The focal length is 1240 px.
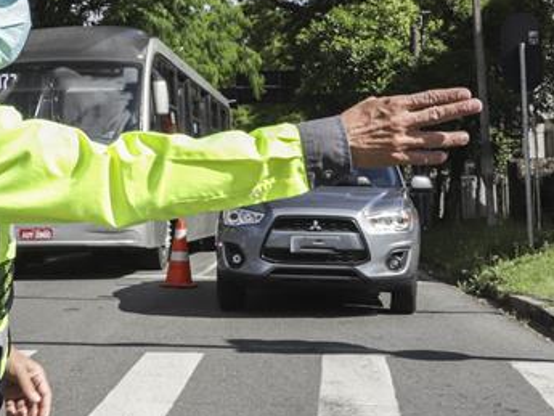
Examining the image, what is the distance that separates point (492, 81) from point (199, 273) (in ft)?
41.2

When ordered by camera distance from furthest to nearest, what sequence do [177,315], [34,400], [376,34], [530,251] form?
[376,34] > [530,251] > [177,315] > [34,400]

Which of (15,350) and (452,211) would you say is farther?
(452,211)

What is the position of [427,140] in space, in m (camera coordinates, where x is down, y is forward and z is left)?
(-0.11, 2.13, -0.25)

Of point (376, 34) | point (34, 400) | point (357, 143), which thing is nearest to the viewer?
point (357, 143)

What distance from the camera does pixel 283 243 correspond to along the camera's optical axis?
11486mm

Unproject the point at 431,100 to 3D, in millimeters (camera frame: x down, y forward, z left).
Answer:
(-186, 2163, -264)

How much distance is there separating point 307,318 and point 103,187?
31.1 ft

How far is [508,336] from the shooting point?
10406mm

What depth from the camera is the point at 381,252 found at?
11488 mm

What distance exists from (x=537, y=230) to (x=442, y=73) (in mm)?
9392

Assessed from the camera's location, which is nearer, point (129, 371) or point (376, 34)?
point (129, 371)

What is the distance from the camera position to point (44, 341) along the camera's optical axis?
9759 millimetres

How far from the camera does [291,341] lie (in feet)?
32.4

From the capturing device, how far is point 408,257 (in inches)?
455

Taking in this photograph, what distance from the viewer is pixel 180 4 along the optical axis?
27.5 metres

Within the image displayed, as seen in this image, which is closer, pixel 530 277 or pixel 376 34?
pixel 530 277

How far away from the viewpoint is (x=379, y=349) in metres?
9.50

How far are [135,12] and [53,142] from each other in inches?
989

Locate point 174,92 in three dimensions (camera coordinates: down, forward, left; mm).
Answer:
(-1810, 19263, 1604)

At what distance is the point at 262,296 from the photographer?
1343 centimetres

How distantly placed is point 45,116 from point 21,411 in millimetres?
13034

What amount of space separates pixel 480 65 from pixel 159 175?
21649 mm
